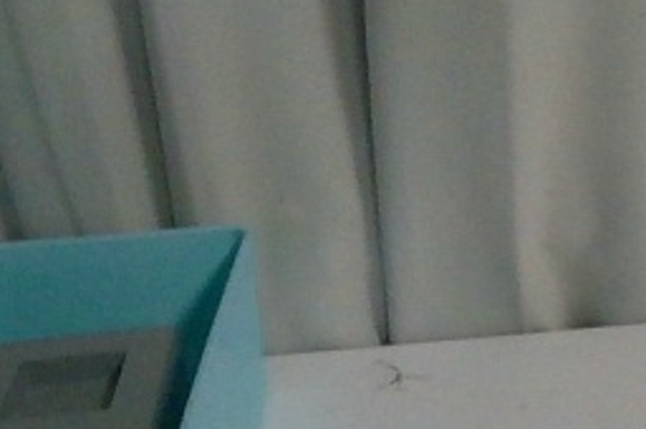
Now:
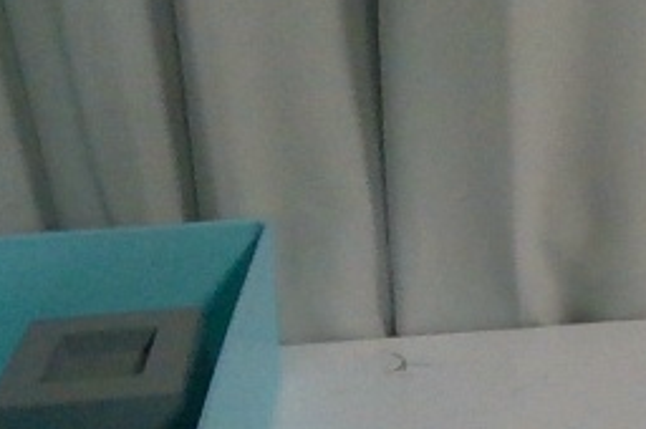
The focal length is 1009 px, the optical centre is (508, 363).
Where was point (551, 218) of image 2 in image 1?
[555, 218]
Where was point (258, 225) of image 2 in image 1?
[237, 233]
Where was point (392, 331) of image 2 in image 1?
[385, 338]
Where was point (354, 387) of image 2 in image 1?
[345, 404]
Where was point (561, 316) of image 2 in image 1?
[567, 319]
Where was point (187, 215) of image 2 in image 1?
[161, 219]
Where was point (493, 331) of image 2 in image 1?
[494, 339]
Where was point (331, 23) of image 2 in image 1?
[314, 11]
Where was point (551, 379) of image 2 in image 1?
[557, 394]
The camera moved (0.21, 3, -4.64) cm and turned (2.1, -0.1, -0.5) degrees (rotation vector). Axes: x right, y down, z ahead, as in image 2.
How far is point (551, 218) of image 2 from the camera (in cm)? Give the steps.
Same point in image 1: (555, 218)
Lens distortion: small
Without the rotation = (555, 218) rotated by (-2.1, 0.1, 0.5) degrees = (558, 256)
Parallax in y = 256 - 218 = 38 px
Pixels from centre = 256 - 363 = -107 px
Depth = (focal length × move down - pixels from centre × move ahead) / parallax = (1009 × 3 - (-107) × (-4.64)) / 38 = (3027 - 496.48) / 38 = 2530.52 / 38 = 66.6 cm
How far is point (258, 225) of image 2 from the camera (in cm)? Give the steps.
Same point in image 1: (237, 233)
Lens distortion: small
Without the rotation = (237, 233) rotated by (-2.1, 0.1, 0.5) degrees = (241, 268)
Parallax in y = 268 - 225 = 43 px
Pixels from centre = 268 - 363 = -95 px
Depth = (focal length × move down - pixels from centre × move ahead) / parallax = (1009 × 3 - (-95) × (-4.64)) / 43 = (3027 - 440.8) / 43 = 2586.2 / 43 = 60.1 cm
